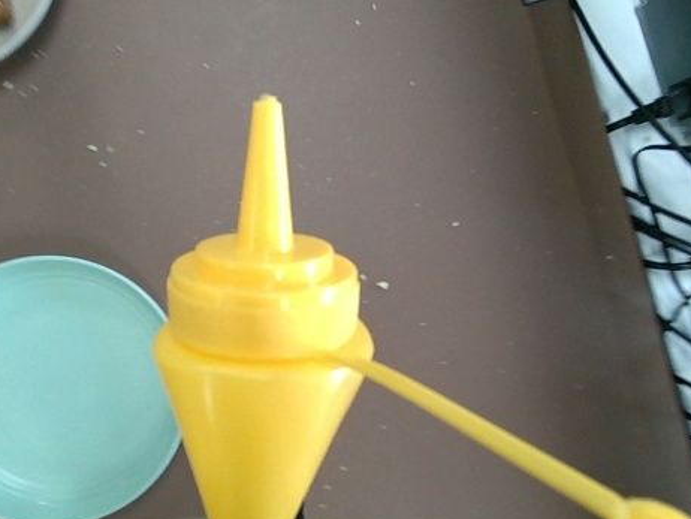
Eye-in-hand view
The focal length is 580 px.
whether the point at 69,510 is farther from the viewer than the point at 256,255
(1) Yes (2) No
(1)

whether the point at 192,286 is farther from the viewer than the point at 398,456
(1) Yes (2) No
(2)

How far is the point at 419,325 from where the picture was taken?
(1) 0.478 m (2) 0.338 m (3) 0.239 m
(1)

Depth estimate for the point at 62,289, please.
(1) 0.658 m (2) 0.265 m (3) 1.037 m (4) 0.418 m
(4)

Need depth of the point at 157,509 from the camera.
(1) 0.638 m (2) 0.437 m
(2)

